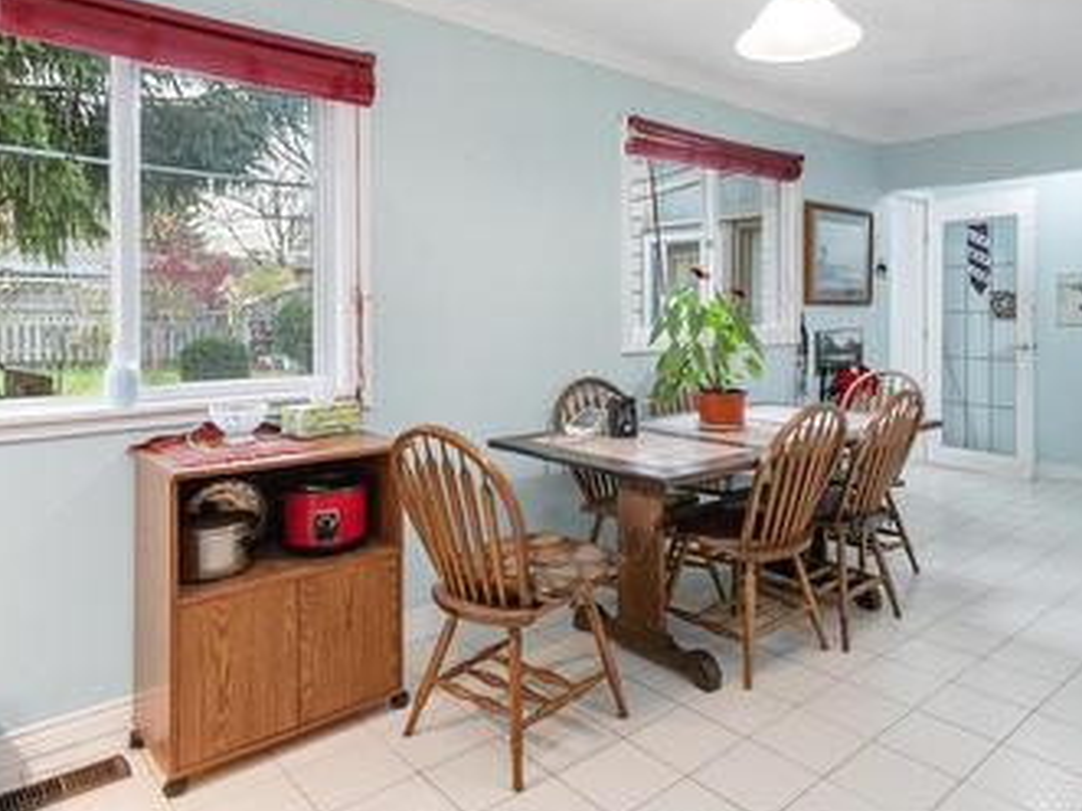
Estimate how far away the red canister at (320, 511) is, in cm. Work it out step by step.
Edges: (281, 516), (368, 516)
Real size ≈ 25.6 cm
Size in pixels = 368 - 281 = 87 px
Focal length ≈ 780 px
Depth = focal length · real size / size in pixels = 780 · 25.6 / 87 = 229.5 cm
